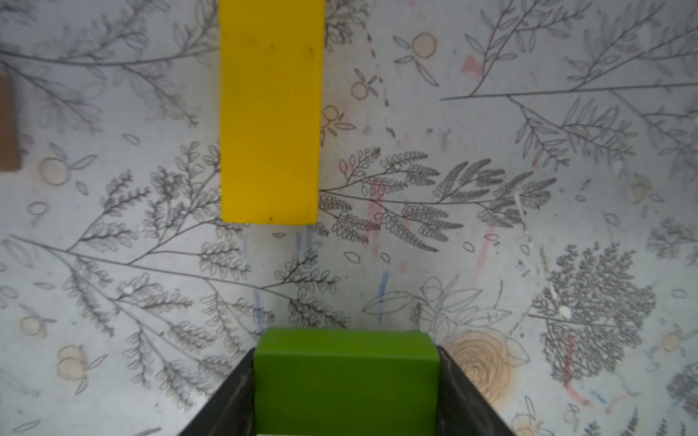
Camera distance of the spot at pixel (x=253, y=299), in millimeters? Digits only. 99
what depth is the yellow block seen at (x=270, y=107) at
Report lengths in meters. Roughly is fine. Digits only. 0.08
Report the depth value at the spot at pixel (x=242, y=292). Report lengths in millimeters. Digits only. 98
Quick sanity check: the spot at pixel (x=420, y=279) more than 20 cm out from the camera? no
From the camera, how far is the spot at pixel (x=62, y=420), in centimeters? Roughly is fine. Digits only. 10
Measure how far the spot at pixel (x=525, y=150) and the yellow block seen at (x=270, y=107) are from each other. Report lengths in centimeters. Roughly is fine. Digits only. 10
